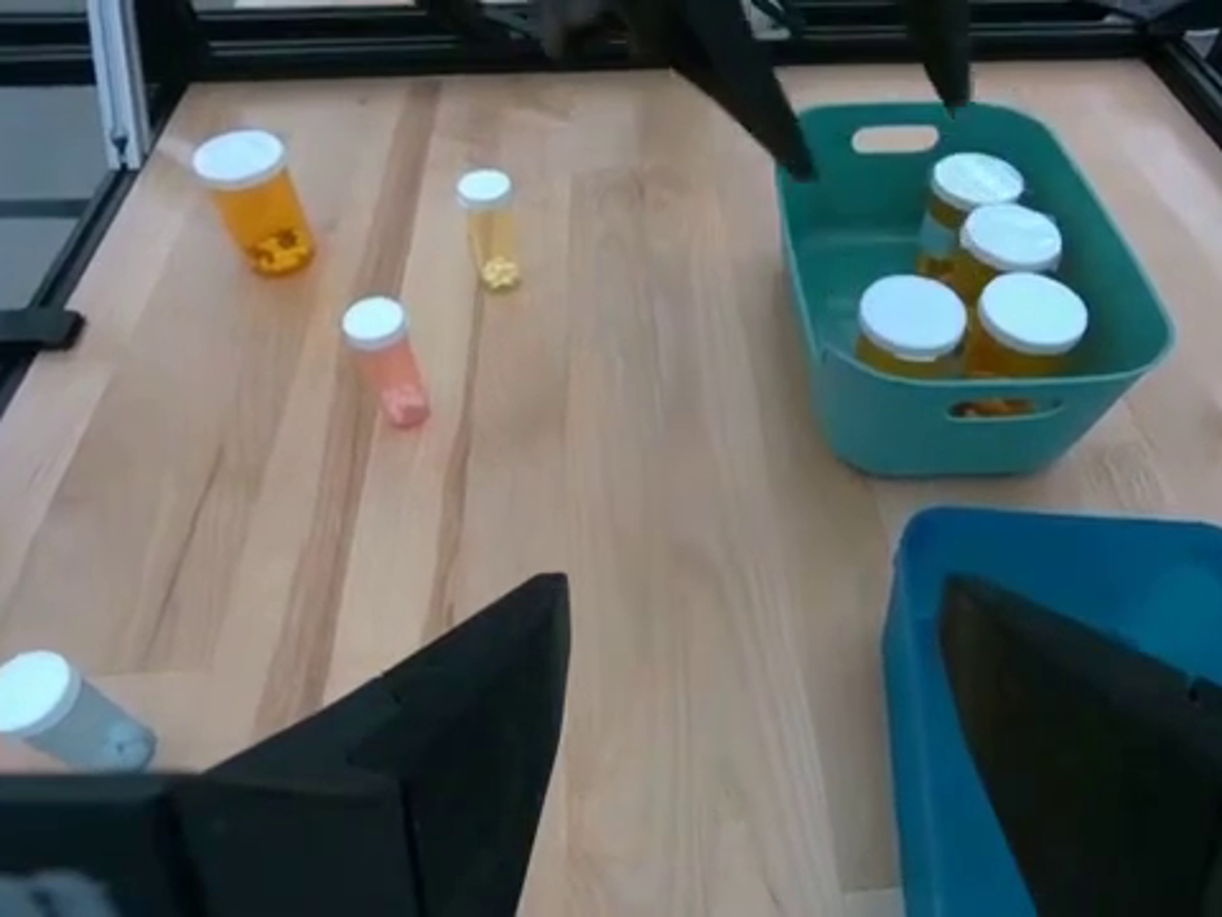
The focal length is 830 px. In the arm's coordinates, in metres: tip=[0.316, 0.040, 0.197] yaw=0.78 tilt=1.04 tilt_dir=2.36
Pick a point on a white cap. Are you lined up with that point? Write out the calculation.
White cap: at (34, 686)
Where the gripper would land if lowered vertically: (717, 913)
Error right in the picture ≈ -0.212 m
Error up in the picture ≈ 0.050 m
Picture right, in the arm's axes = (cos(yaw), sin(yaw)) = (cos(0.78), sin(0.78)) = (0.711, 0.703)
Picture up, in the arm's axes = (-sin(yaw), cos(yaw)) = (-0.703, 0.711)
Move = error right · picture right + error up · picture up = -0.212 · (0.711, 0.703) + 0.050 · (-0.703, 0.711) = (-0.186, -0.113) m
Target = tip + move = (0.316, 0.040) + (-0.186, -0.113) = (0.130, -0.073) m
Distance to move = √((-0.186)² + (-0.113)²) = 0.218 m
Lined up (within 0.02 m)? 0.218 ≥ 0.02, so no
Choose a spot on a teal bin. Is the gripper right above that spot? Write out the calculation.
Teal bin: at (899, 434)
Where the gripper would land if lowered vertically: (717, 913)
Error right in the picture ≈ 0.081 m
Error up in the picture ≈ 0.172 m
Picture right, in the arm's axes = (cos(yaw), sin(yaw)) = (cos(0.78), sin(0.78)) = (0.711, 0.703)
Picture up, in the arm's axes = (-sin(yaw), cos(yaw)) = (-0.703, 0.711)
Move = error right · picture right + error up · picture up = 0.081 · (0.711, 0.703) + 0.172 · (-0.703, 0.711) = (-0.063, 0.179) m
Target = tip + move = (0.316, 0.040) + (-0.063, 0.179) = (0.253, 0.219) m
Distance to move = √((-0.063)² + 0.179²) = 0.190 m
Lined up (within 0.02 m)? 0.190 ≥ 0.02, so no
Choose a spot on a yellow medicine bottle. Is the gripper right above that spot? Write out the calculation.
Yellow medicine bottle: at (978, 182)
Where the gripper would land if lowered vertically: (717, 913)
Error right in the picture ≈ 0.139 m
Error up in the picture ≈ 0.313 m
Picture right, in the arm's axes = (cos(yaw), sin(yaw)) = (cos(0.78), sin(0.78)) = (0.711, 0.703)
Picture up, in the arm's axes = (-sin(yaw), cos(yaw)) = (-0.703, 0.711)
Move = error right · picture right + error up · picture up = 0.139 · (0.711, 0.703) + 0.313 · (-0.703, 0.711) = (-0.121, 0.320) m
Target = tip + move = (0.316, 0.040) + (-0.121, 0.320) = (0.195, 0.360) m
Distance to move = √((-0.121)² + 0.320²) = 0.342 m
Lined up (within 0.02 m)? 0.342 ≥ 0.02, so no
